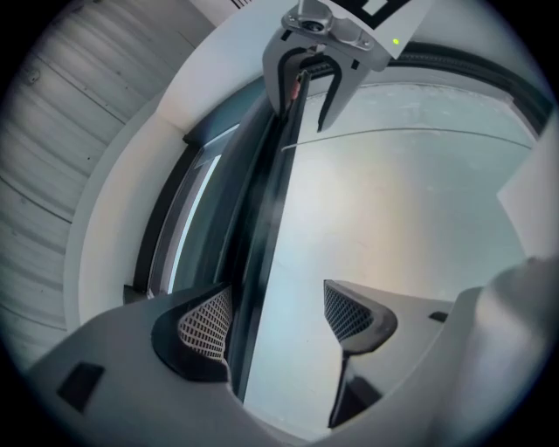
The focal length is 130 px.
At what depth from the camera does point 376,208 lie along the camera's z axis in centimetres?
14.0

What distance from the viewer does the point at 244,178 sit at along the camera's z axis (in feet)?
0.345

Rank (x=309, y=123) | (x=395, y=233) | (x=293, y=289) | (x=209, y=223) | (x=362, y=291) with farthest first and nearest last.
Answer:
(x=309, y=123), (x=293, y=289), (x=395, y=233), (x=209, y=223), (x=362, y=291)

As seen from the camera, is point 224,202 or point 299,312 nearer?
point 224,202

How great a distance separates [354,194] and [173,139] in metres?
0.939

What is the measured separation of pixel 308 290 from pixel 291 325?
5.1 centimetres

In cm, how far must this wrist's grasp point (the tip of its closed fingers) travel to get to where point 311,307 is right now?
6.2

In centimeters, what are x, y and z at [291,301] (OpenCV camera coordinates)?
(1.5, 10.1, 15.0)

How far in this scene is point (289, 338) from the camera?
132 millimetres

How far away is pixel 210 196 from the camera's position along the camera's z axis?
0.319 ft

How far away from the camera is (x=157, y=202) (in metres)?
0.539

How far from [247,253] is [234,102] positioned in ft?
2.008

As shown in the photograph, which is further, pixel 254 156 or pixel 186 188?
pixel 186 188

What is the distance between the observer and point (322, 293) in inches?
5.39

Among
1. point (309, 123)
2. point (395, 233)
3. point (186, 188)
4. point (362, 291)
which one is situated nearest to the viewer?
point (362, 291)

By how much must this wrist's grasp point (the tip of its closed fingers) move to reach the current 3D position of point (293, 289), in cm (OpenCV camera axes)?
(1.0, 3.2, 4.5)

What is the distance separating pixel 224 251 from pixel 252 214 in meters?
0.035

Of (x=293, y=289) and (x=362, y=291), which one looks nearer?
(x=362, y=291)

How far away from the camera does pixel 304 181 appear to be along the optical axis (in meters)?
0.207

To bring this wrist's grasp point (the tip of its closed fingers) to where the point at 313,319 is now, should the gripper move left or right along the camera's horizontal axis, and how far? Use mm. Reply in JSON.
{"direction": "right", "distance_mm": 31}

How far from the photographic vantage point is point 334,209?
0.167m

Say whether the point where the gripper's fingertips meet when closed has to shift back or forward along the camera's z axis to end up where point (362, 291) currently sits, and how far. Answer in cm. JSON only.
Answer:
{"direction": "back", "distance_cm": 4.7}

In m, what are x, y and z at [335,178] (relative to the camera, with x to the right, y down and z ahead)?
(0.083, -0.063, 0.181)

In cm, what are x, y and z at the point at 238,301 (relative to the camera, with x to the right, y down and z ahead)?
(-3.0, 5.8, 8.5)

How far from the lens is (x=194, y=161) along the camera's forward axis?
2.168ft

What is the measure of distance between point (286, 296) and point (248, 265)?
97mm

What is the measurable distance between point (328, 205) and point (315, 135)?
0.164m
